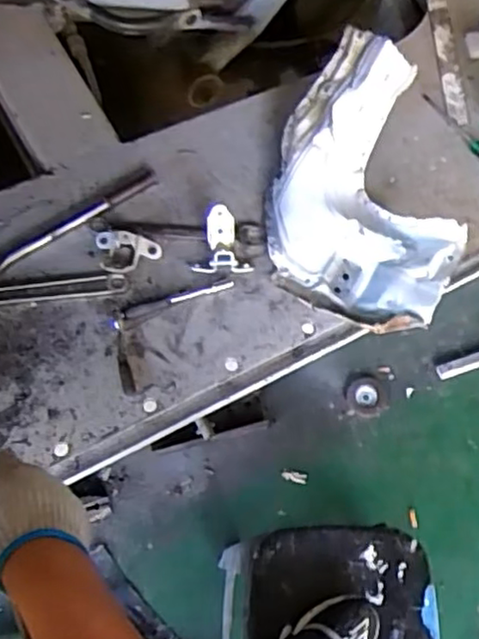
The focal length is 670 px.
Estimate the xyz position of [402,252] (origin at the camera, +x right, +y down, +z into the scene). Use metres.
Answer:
(0.274, -0.111, 1.127)

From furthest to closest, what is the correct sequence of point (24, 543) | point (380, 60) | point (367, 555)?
point (380, 60) → point (367, 555) → point (24, 543)

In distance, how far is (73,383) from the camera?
1049 mm

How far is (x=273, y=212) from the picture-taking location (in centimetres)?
119.0

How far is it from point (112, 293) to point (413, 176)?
24.20 inches

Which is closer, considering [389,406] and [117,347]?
[117,347]

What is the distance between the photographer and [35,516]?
46.9 centimetres

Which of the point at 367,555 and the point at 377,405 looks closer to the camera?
the point at 367,555

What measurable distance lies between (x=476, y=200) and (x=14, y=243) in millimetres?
841

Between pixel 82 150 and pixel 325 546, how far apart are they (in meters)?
0.824

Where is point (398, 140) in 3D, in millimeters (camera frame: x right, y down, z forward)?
(309, -342, 1319)

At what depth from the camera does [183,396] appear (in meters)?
1.053

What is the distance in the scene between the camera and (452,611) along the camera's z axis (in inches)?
54.55

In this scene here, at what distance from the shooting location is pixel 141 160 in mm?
1250

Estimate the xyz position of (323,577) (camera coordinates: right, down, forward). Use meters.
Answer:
(0.126, 0.387, 0.957)

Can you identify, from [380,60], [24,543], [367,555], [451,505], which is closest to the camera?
[24,543]

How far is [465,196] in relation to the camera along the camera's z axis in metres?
1.273

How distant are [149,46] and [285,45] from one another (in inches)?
16.63

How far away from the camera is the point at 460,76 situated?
139.2 cm

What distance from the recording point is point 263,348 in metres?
1.101

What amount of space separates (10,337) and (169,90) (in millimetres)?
1254

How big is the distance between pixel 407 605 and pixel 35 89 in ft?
3.688
